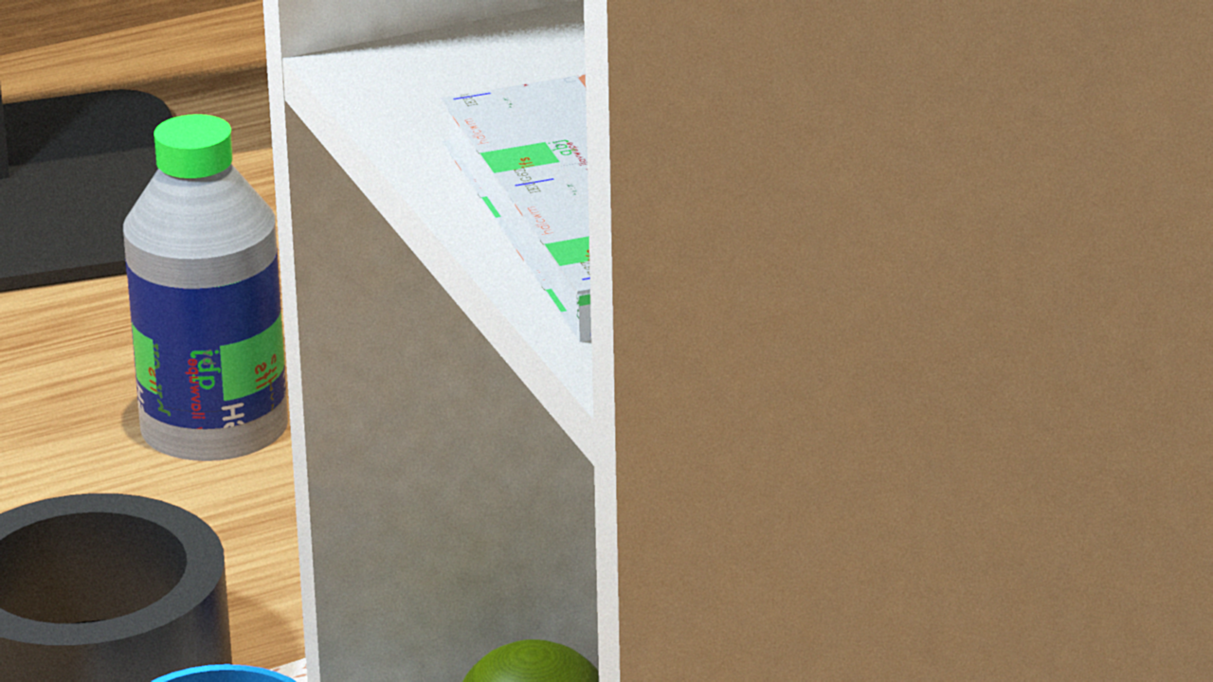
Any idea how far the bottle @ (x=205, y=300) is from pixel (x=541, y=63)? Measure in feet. approx. 1.1 feet
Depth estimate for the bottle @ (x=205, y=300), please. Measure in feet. approx. 5.3 feet
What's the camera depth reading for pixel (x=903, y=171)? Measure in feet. approx. 3.6 feet
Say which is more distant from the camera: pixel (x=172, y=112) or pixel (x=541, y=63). pixel (x=172, y=112)
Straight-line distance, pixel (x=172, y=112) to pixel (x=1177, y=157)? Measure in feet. approx. 2.9 feet
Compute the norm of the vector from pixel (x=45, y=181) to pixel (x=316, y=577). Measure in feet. approx. 1.6 feet
